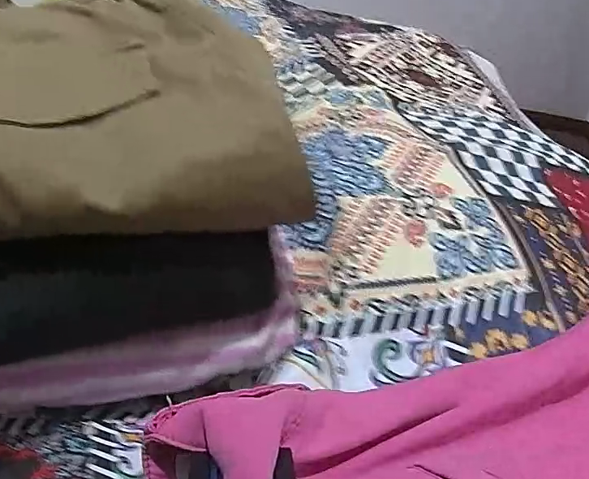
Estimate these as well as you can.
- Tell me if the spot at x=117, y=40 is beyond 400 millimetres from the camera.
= No
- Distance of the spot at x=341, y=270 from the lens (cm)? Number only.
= 24.5
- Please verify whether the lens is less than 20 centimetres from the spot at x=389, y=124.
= No
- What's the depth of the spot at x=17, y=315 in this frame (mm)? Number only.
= 165
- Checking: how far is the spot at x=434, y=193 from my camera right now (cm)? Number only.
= 29.2
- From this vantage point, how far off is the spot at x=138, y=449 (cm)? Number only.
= 19.9
